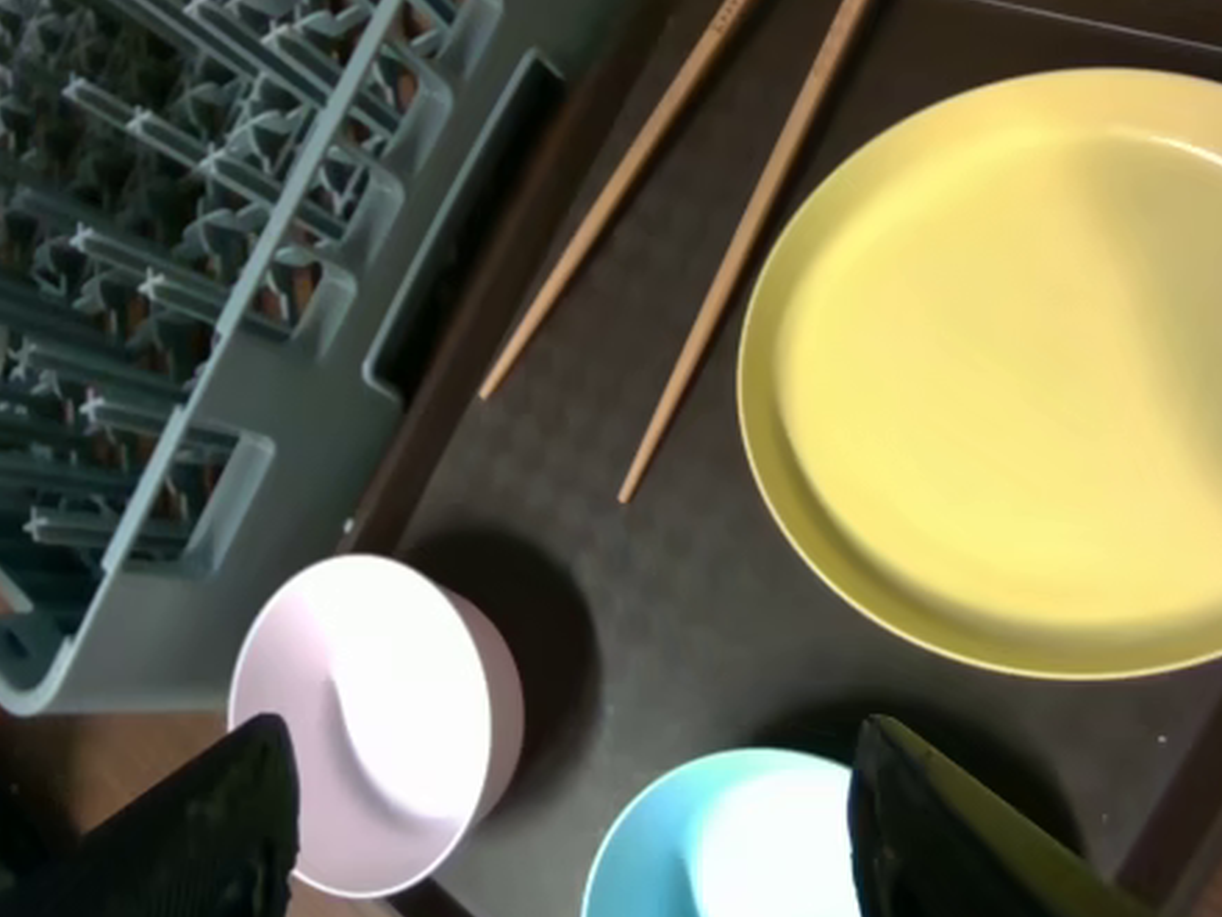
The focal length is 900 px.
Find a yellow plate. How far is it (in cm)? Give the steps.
Pixel: (1098, 382)
Endpoints: (1098, 70), (1098, 676)
Span in pixels = 676 - 70 = 606 px
Real span ≈ 18.2 cm
Distance from the camera = focal length × real span / span in pixels = 900 × 18.2 / 606 = 27.0 cm
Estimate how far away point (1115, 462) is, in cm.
27.0
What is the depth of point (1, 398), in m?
0.478
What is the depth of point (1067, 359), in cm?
28.0
